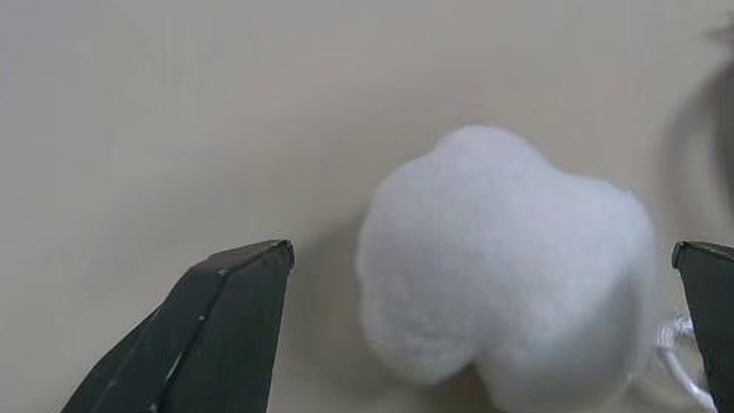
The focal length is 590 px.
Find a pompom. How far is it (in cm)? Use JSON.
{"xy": [503, 268], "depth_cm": 10.2}
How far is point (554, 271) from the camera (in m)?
0.101
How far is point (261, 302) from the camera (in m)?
0.089
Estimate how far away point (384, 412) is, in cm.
12.2
